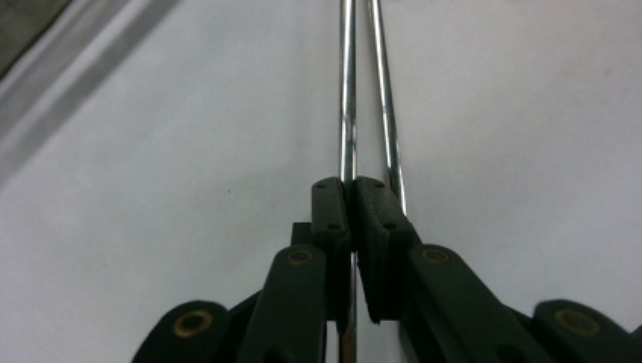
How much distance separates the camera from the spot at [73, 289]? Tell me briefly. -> Approximately 5.2 inches.
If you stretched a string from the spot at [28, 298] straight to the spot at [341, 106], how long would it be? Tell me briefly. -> 5.8 inches
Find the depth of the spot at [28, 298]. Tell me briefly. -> I'd say 5.2 inches.
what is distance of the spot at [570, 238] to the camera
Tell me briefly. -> About 5.1 inches.
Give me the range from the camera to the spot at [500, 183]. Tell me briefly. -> Close to 5.0 inches.
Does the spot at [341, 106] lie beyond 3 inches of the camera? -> yes
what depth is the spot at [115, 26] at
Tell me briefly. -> I'd say 4.8 inches.
